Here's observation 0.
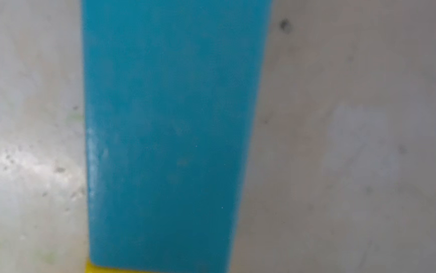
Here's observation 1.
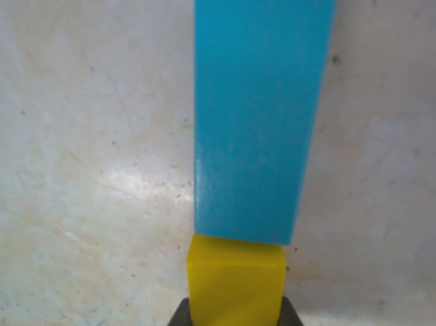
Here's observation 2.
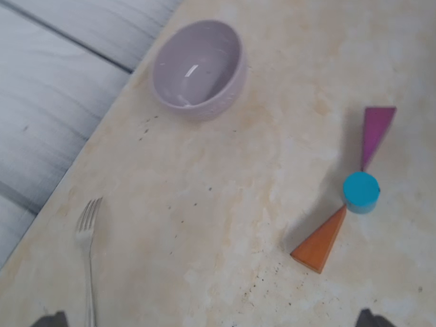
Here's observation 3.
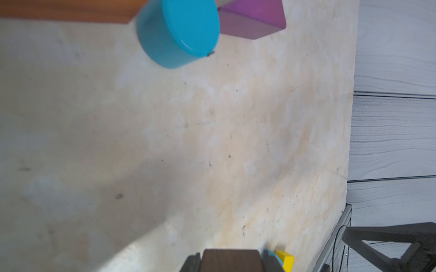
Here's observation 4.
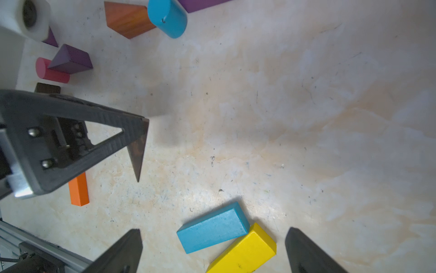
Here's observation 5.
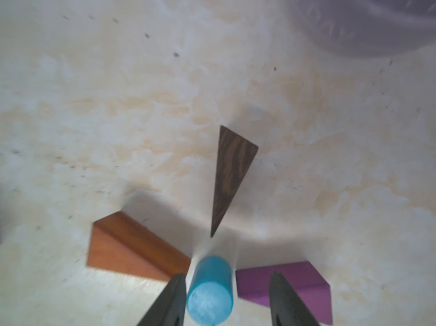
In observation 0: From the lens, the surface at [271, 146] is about 2.9 inches away.
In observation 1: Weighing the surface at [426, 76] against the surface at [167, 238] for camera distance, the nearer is the surface at [426, 76].
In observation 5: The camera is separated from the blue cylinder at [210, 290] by 4.1 inches.
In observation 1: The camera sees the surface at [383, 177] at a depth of 2.6 inches.
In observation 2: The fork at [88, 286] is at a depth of 13.7 inches.
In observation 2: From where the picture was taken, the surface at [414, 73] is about 12.9 inches away.
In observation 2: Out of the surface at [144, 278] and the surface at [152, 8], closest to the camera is the surface at [144, 278].
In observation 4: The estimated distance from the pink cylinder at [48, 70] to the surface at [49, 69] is 0.1 inches.
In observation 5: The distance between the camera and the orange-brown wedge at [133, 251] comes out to 4.4 inches.
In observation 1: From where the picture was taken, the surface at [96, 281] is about 4.1 inches away.
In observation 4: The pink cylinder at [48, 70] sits 9.3 inches from the camera.
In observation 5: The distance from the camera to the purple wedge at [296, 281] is 4.6 inches.
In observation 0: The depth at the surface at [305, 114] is 2.8 inches.
